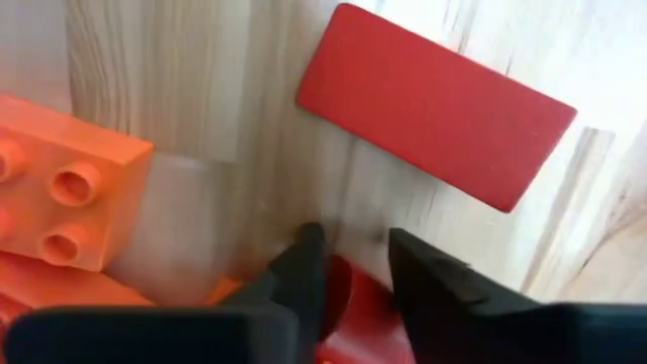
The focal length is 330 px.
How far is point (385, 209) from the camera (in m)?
0.109
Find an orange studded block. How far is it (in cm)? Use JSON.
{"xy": [61, 187], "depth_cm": 7.1}
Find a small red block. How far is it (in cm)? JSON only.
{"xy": [348, 302], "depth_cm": 8.6}
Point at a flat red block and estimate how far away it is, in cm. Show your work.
Pixel: (436, 104)
Opposite edges: (315, 54), (544, 162)
Apparent span = sqrt((544 - 315)^2 + (162 - 54)^2) = 253 px
Actual span ≈ 6.3 cm
Distance from the camera = focal length * actual span / apparent span = 330 * 6.3 / 253 = 8.2 cm
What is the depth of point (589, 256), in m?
0.127
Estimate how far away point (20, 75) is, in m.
0.079
